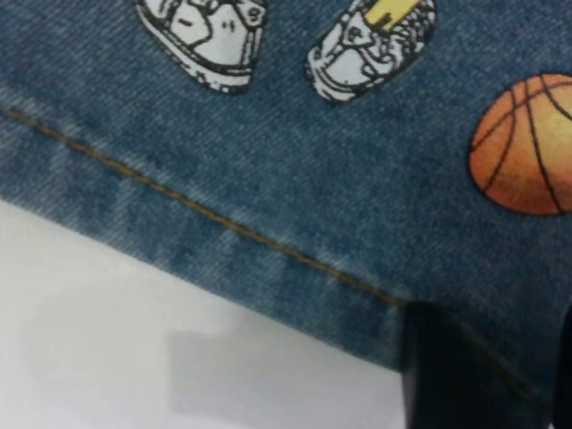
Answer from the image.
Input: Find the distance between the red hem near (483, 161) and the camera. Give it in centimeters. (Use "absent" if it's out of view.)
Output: absent
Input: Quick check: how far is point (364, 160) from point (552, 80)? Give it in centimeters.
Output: 3.7
